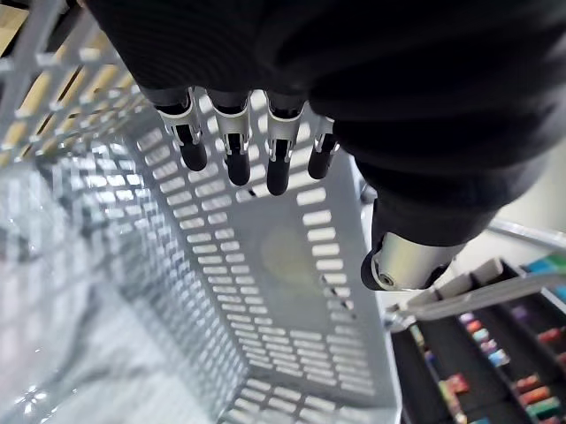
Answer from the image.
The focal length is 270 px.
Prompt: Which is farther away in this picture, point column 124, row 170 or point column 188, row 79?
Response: Point column 124, row 170

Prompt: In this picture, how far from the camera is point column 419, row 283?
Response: 13.1 centimetres

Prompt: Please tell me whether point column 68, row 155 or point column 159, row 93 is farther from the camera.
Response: Point column 68, row 155

